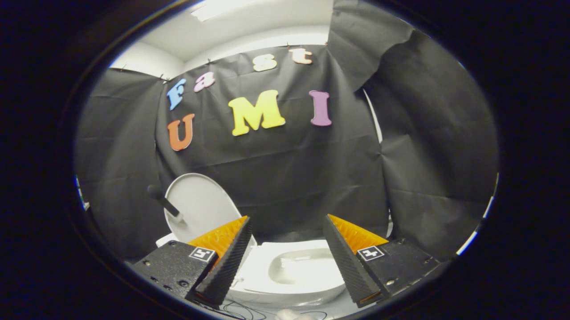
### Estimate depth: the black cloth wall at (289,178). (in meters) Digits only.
1.037

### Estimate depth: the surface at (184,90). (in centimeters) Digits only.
95.1

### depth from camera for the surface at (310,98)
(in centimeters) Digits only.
97.9

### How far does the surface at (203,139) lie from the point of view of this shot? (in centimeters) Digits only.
100.7

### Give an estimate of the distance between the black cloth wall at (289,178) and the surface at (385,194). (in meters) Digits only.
0.767

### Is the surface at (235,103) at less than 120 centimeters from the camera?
Yes.

